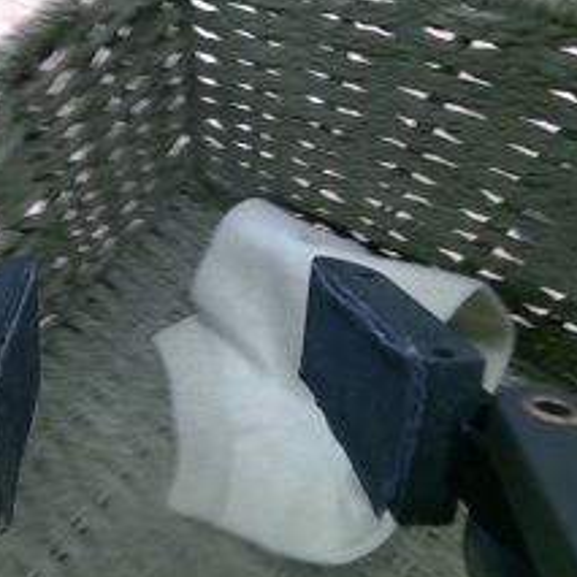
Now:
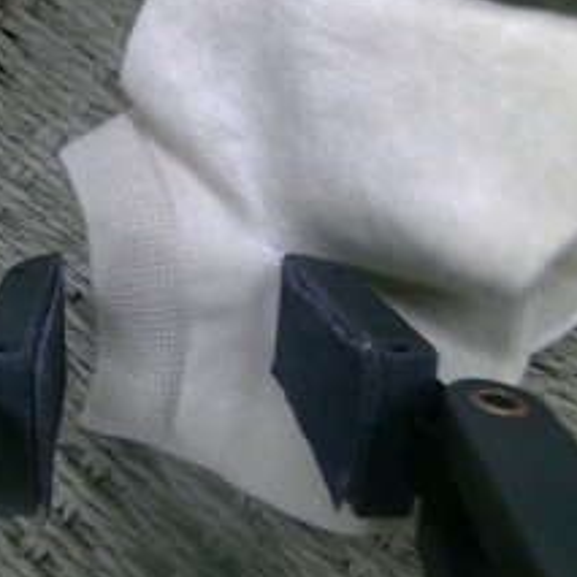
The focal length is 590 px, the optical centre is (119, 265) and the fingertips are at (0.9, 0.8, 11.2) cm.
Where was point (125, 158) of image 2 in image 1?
[194, 340]
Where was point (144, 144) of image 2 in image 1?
[205, 332]
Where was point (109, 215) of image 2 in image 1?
[183, 372]
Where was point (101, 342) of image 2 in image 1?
[178, 456]
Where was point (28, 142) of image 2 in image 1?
[131, 332]
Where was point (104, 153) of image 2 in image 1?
[181, 337]
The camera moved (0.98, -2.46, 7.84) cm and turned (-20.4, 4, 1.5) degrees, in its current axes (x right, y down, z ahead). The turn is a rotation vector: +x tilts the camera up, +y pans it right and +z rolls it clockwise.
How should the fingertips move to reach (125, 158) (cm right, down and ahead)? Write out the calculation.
Match in image 1: (194, 340)
Lens distortion: small
Corrected for the turn = (194, 340) rotated by (20.4, -4, -1.5) degrees = (152, 126)
Parallax in y = 126 - 158 = -32 px
Pixels from centre = 126 - 265 = -139 px
Depth = (focal length · move down - pixels from centre · move ahead) / parallax = (590 · (-2.46) - (-139) · 7.84) / (-32) = (-1451.4 - (-1089.76)) / (-32) = -361.64 / (-32) = 11.3 cm
Right of the camera = (x - centre x) · depth / focal length = (125 - 119) · 11.3 / 590 = 0.1 cm
Down from the camera = (y - centre y) · depth / focal length = (158 - 265) · 11.3 / 590 = -2.0 cm
Offset = (right, down, depth) - fingertips = (0.1, -2.0, 11.3) - (0.9, 0.8, 11.2) = (-0.8, -2.8, 0.1) cm
Would closing now pinch that exact spot? no
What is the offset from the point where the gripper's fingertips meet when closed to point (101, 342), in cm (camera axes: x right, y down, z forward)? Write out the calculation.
Match in image 1: (178, 456)
Lens distortion: small
Corrected for the turn = (178, 456) rotated by (20.4, -4, -1.5) degrees = (136, 238)
Parallax in y = 238 - 342 = -104 px
Pixels from centre = 238 - 265 = -27 px
Depth = (focal length · move down - pixels from centre · move ahead) / parallax = (590 · (-2.46) - (-27) · 7.84) / (-104) = (-1451.4 - (-211.68)) / (-104) = -1239.72 / (-104) = 11.9 cm
Right of the camera = (x - centre x) · depth / focal length = (101 - 119) · 11.9 / 590 = -0.4 cm
Down from the camera = (y - centre y) · depth / focal length = (342 - 265) · 11.9 / 590 = 1.6 cm
Offset = (right, down, depth) - fingertips = (-0.4, 1.6, 11.9) - (0.9, 0.8, 11.2) = (-1.3, 0.8, 0.7) cm
Would closing now pinch that exact spot? yes
